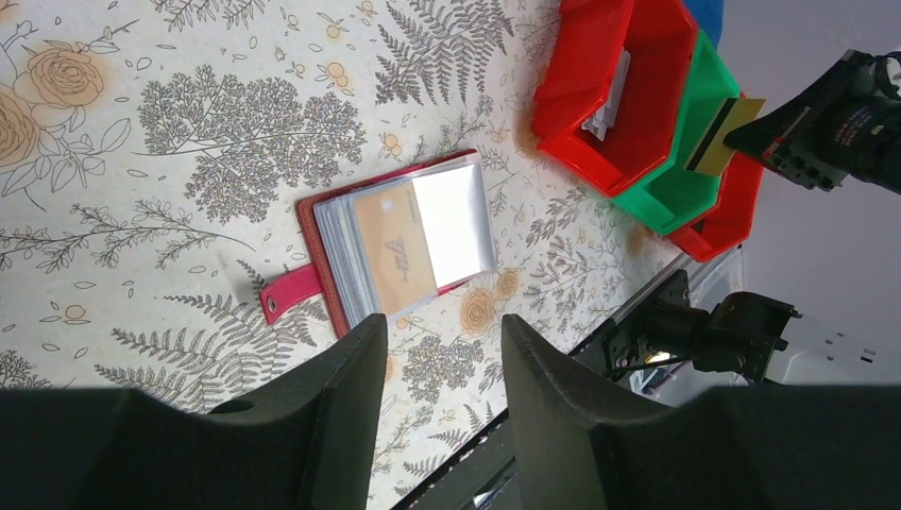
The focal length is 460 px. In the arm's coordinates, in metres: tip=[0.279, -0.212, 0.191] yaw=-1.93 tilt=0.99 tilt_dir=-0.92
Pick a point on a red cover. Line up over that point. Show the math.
Red cover: pixel (302, 284)
Going straight down, the gripper lands at: (269, 269)
Gap right in the image ≈ 0.020 m
Gap up in the image ≈ -0.011 m
Image right, in the arm's axes = (cos(yaw), sin(yaw)) = (cos(-1.93), sin(-1.93)) = (-0.352, -0.936)
Image up, in the arm's axes = (-sin(yaw), cos(yaw)) = (0.936, -0.352)
Move = gap right × image right + gap up × image up = 0.020 × (-0.352, -0.936) + (-0.011) × (0.936, -0.352) = (-0.017, -0.015) m
Goal = tip + move = (0.279, -0.212) + (-0.017, -0.015) = (0.262, -0.227) m
Distance to move = √((-0.017)² + (-0.015)²) = 0.023 m
Already lined up (within 0.02 m)? 0.023 ≥ 0.02, so no
